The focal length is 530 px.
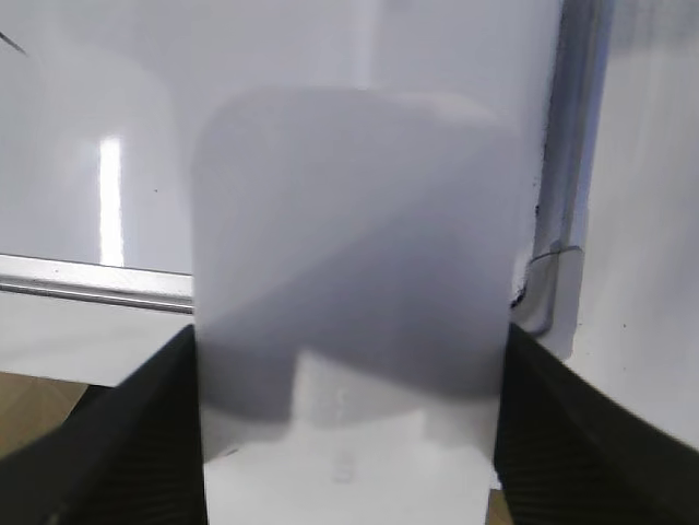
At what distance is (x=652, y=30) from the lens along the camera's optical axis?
0.686 ft

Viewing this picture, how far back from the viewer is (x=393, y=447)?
0.11 metres

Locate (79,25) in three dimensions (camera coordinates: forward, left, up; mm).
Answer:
(237, 120, 95)

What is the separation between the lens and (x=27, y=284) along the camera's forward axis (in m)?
0.26

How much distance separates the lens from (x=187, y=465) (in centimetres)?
10.0

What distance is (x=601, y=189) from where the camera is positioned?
0.22 m

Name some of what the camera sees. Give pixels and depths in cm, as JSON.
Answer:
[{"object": "blackboard", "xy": [272, 54], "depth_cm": 22.7}, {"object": "eraser", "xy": [350, 272], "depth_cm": 10.3}]

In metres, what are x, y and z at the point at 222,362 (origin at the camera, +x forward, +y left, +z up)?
(0.107, 0.026, -0.024)

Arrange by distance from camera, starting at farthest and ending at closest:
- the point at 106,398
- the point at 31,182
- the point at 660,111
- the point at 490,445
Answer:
1. the point at 31,182
2. the point at 660,111
3. the point at 490,445
4. the point at 106,398

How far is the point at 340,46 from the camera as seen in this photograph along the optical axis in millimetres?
223

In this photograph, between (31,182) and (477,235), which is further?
(31,182)

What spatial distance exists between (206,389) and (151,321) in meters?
0.17

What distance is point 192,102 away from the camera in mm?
236

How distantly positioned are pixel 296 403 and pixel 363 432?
15mm

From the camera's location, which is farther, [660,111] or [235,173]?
[660,111]

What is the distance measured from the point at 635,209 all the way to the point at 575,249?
0.112 ft

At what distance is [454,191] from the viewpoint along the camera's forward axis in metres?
0.10

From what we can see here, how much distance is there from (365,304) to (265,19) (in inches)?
6.49
